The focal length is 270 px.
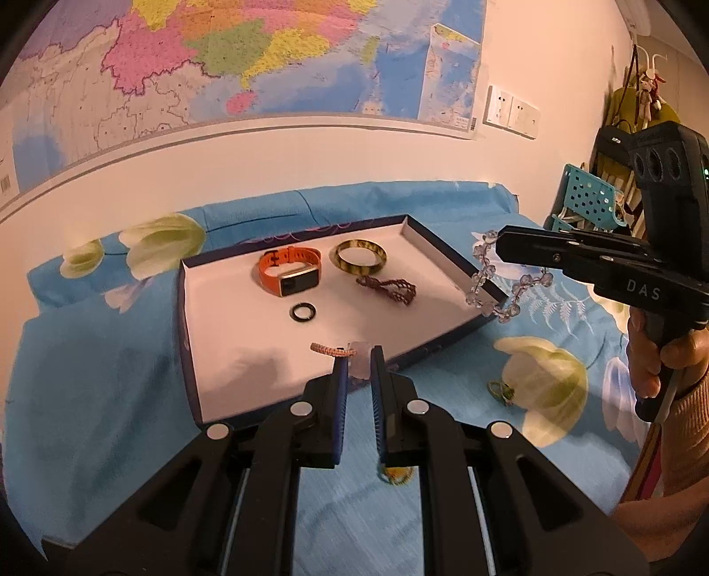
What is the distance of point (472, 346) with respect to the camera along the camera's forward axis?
0.24 meters

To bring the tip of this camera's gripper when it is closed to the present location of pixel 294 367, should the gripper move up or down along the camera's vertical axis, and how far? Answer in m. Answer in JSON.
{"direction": "down", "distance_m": 0.029}

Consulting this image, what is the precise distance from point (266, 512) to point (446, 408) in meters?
0.18

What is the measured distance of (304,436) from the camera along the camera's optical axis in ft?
0.23

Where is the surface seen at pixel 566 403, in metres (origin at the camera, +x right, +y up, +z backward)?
(0.203, -0.114, -0.188)

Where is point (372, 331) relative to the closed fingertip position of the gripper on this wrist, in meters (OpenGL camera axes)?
(0.014, -0.006, -0.113)

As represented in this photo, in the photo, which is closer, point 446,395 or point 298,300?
point 446,395

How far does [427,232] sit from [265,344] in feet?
0.79

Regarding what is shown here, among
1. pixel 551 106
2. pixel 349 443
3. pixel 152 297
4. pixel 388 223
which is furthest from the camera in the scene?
pixel 551 106

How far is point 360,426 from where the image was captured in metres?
0.17

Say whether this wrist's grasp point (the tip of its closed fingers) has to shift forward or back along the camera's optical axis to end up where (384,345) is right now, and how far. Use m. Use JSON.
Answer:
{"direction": "forward", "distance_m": 0.102}

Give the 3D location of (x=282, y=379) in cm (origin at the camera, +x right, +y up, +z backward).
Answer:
(-5.7, -7.2, -19.6)

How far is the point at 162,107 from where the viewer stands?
0.20 meters

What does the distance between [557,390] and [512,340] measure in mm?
74

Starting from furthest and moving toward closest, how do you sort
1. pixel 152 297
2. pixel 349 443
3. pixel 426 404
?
pixel 152 297, pixel 349 443, pixel 426 404

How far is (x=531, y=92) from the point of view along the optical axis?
0.43m

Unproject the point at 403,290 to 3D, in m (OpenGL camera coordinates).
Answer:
(0.048, -0.005, -0.282)

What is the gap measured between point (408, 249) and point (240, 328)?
0.23 metres

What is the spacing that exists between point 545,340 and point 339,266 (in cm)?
25.2

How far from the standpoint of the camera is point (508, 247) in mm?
144

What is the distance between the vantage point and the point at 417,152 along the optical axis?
42.5cm

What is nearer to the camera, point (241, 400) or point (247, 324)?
point (241, 400)

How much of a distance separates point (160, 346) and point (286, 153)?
0.28 metres

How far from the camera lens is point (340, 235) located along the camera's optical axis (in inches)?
13.06

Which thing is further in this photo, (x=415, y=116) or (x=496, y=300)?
(x=415, y=116)

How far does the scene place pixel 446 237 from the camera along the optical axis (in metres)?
0.39

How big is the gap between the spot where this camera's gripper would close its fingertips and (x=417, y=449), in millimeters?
68
